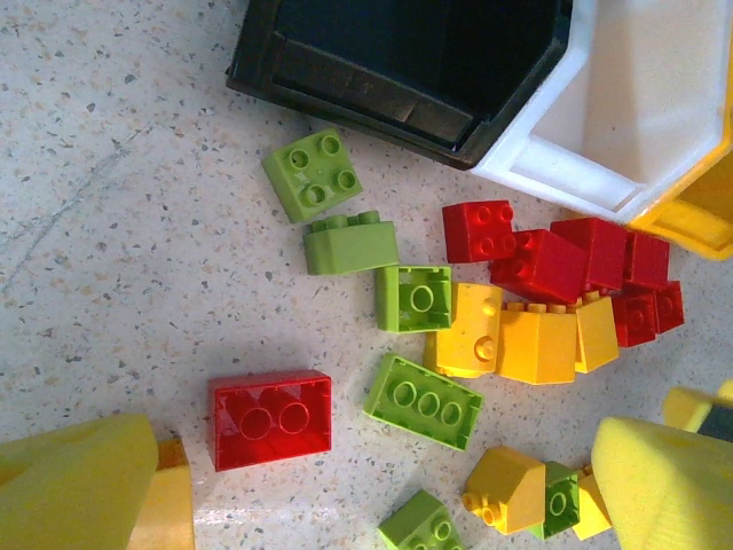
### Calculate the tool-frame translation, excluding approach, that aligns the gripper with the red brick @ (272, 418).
Go 4.1 centimeters left and 6.2 centimeters down.

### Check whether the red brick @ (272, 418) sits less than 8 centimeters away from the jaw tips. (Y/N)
N.

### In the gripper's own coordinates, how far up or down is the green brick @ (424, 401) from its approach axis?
The gripper should go 9.1 centimeters down.

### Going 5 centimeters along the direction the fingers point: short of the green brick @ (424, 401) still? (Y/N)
Y.

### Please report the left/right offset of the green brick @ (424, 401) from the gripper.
It comes to 2.7 centimeters right.

